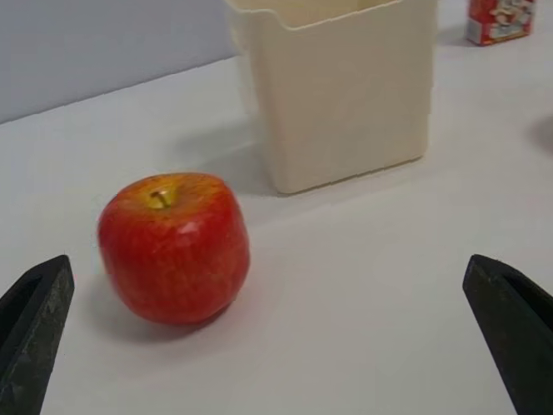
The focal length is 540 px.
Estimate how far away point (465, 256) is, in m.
0.29
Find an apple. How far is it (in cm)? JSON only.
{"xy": [174, 244], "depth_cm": 24.3}
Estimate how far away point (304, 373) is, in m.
0.25
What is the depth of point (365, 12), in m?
0.29
